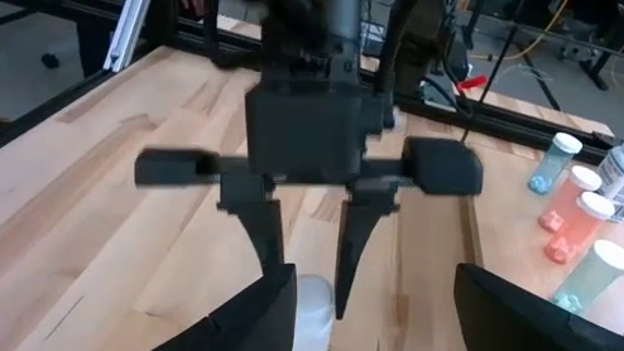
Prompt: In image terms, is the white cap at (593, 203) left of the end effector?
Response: No

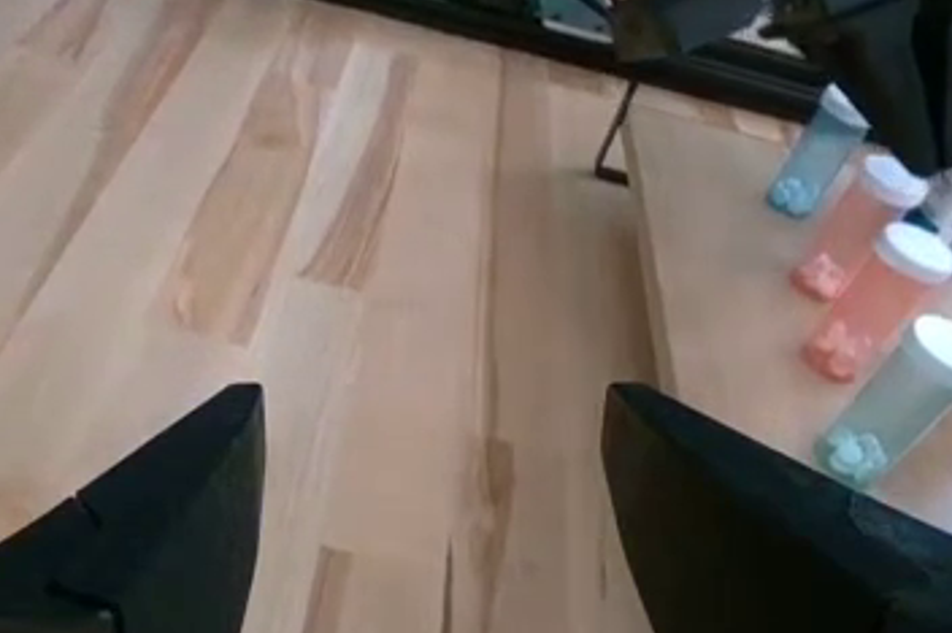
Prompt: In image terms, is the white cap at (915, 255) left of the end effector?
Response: No

